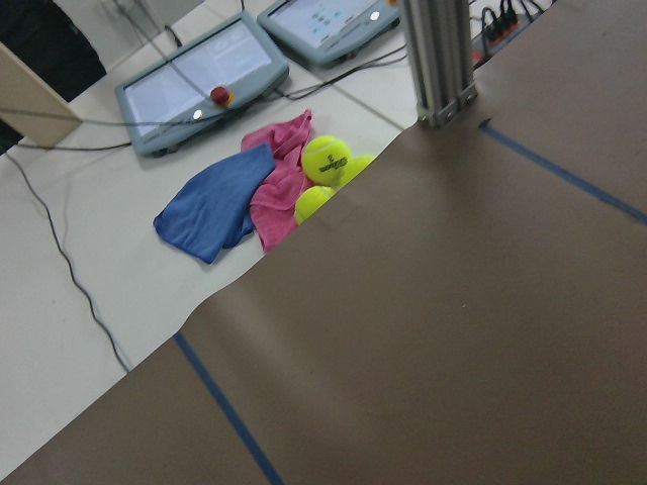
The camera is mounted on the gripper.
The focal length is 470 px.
Please report the distance between the lens and the point at (x=425, y=278). Reply in plain English.
Answer: The estimated depth of the point at (x=425, y=278) from the camera is 0.451 meters.
Please report the distance between the lens and the point at (x=379, y=181). Reply in plain English.
Answer: The estimated depth of the point at (x=379, y=181) from the camera is 0.523 meters.
Please report the distance between the lens and the point at (x=2, y=359). Reply in plain English.
Answer: The estimated depth of the point at (x=2, y=359) from the camera is 0.696 meters.
Please report the distance between the lens and the point at (x=110, y=445). Reply in plain English.
Answer: The estimated depth of the point at (x=110, y=445) from the camera is 0.458 meters.
